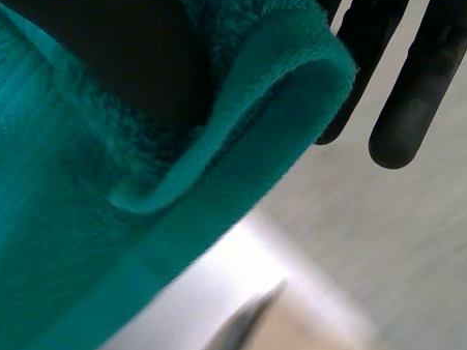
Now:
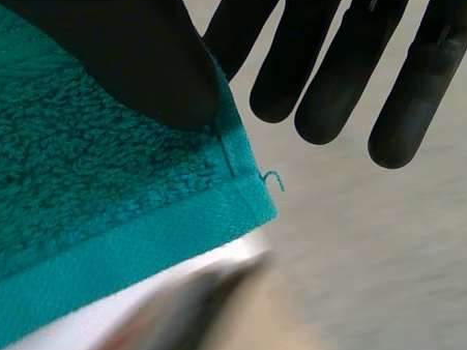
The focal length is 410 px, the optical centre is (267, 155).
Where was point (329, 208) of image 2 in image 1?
[340, 223]
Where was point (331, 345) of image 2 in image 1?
[391, 343]
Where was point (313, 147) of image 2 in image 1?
[305, 176]
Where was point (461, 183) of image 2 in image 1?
[444, 161]
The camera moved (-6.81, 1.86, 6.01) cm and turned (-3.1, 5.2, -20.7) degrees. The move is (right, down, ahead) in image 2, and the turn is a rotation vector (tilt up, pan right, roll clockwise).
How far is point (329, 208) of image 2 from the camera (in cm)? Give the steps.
Match in image 1: (340, 223)
Lens distortion: small
Corrected for the turn = (340, 223) rotated by (3.1, -5.2, 20.7) degrees = (278, 215)
Parallax in x = 278 − 329 = -51 px
Pixels from centre = 278 − 267 = 11 px
Depth = (focal length × move right − pixels from centre × move ahead) / parallax = (410 × (-6.81) − 11 × 6.01) / (-51) = (-2792.1 − 66.11) / (-51) = -2858.21 / (-51) = 56.0 cm
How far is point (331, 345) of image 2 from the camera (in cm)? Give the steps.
Match in image 1: (391, 343)
Lens distortion: small
Corrected for the turn = (391, 343) rotated by (3.1, -5.2, 20.7) degrees = (283, 338)
Parallax in x = 283 − 331 = -48 px
Pixels from centre = 283 − 267 = 16 px
Depth = (focal length × move right − pixels from centre × move ahead) / parallax = (410 × (-6.81) − 16 × 6.01) / (-48) = (-2792.1 − 96.16) / (-48) = -2888.26 / (-48) = 60.2 cm
